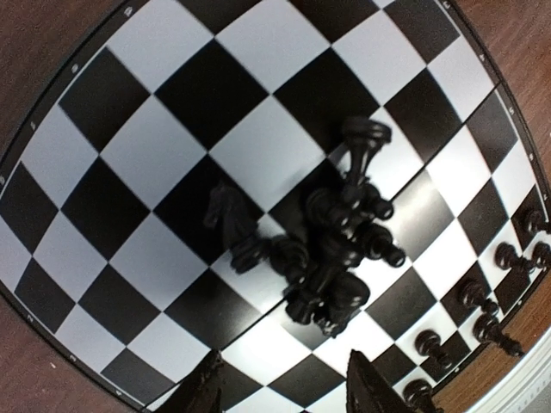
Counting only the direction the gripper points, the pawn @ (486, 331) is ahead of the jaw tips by 1.3 inches.
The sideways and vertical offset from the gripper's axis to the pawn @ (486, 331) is 4.8 inches right and 1.3 inches down.
